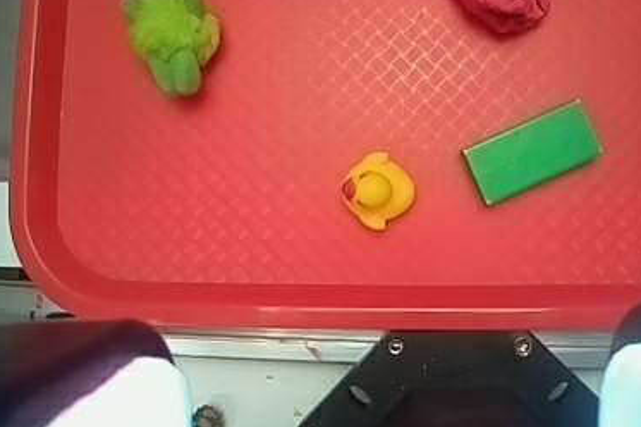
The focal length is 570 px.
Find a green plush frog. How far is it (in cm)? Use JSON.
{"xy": [169, 16], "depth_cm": 27.6}
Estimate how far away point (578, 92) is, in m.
0.291
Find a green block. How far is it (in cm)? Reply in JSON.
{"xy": [531, 152], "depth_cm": 28.1}
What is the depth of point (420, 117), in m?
0.293
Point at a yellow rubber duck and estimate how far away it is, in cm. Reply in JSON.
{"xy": [378, 190], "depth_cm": 27.8}
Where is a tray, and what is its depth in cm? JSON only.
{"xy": [43, 162], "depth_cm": 29.5}
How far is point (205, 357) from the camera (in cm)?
29.0
